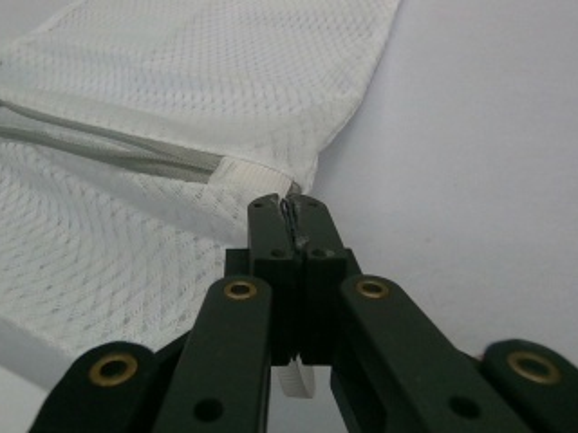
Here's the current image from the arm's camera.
- The zipper at column 85, row 147: more than 100 millimetres from the lens or not? Format: JSON
- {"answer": true}
- What's the extra depth of the spot at column 495, row 98 beyond the spot at column 4, row 239? In millimetres, please. A rough figure will do. Format: JSON
- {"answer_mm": 39}
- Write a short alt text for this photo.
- A black robotic gripper reaches the edge of a white mesh item with a zipper on a pale surface.
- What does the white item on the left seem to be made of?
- Mesh fabric
- I'm trying to tell which is farther from the camera, the spot at column 438, row 186 or the spot at column 526, row 40. Format: JSON
- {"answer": "spot at column 526, row 40"}
- Does the gap between the lens and the spot at column 409, row 289 exceed 200 millimetres? Format: JSON
- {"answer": false}
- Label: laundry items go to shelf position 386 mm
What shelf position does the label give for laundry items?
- The label gives a shelf position of 386 mm.
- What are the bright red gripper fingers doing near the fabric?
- The gripper fingers are black, not red.
